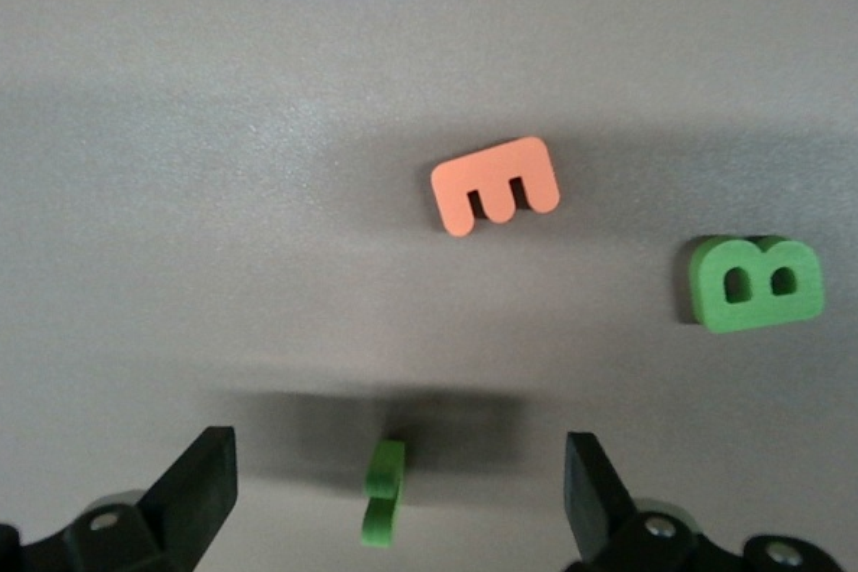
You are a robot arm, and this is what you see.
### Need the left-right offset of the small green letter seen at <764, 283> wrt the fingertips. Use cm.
9.8 to the right

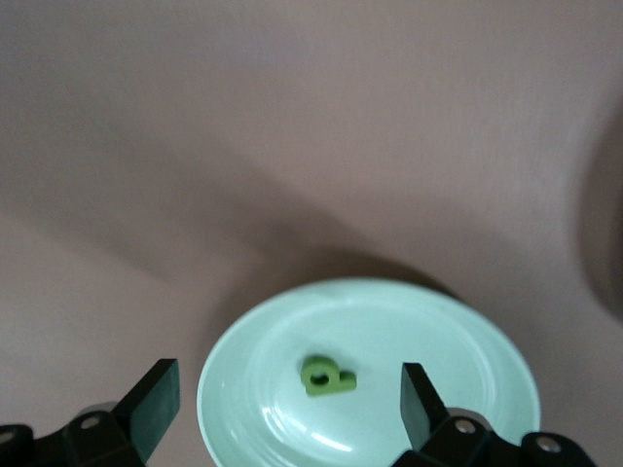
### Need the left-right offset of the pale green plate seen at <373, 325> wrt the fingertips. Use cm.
4.4 to the right

